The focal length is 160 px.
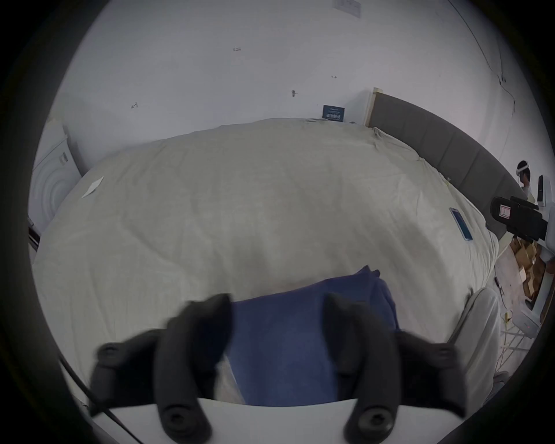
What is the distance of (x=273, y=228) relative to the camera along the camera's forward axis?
0.307 metres

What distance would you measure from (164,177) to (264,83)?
0.778 meters

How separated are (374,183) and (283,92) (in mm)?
787

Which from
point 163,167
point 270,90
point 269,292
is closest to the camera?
point 269,292

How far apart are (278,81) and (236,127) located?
0.398 metres

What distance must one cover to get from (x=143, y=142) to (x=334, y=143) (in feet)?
3.659

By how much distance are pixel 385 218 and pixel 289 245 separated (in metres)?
0.256

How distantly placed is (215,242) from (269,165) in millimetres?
283

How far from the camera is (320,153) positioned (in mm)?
539

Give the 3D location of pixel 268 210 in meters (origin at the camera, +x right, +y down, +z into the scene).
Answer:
(-0.019, -0.025, 0.337)

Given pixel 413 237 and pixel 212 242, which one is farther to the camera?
pixel 413 237

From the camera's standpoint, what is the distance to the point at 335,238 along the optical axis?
0.989 ft

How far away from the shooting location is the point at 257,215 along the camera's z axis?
326mm

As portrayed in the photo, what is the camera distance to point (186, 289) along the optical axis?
0.707 feet

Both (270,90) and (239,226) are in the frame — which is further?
(270,90)

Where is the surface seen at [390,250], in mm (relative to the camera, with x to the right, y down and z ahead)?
(235, 59, 288)

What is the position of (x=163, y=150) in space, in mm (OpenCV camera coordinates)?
(-515, -324, 574)

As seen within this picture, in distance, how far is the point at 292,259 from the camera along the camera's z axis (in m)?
0.267

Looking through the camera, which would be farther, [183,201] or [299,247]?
[183,201]

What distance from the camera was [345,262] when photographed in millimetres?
268

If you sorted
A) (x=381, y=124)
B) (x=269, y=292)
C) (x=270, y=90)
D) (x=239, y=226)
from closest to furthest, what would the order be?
(x=269, y=292), (x=239, y=226), (x=270, y=90), (x=381, y=124)

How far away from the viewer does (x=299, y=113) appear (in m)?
0.905

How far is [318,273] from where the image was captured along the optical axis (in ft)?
0.832
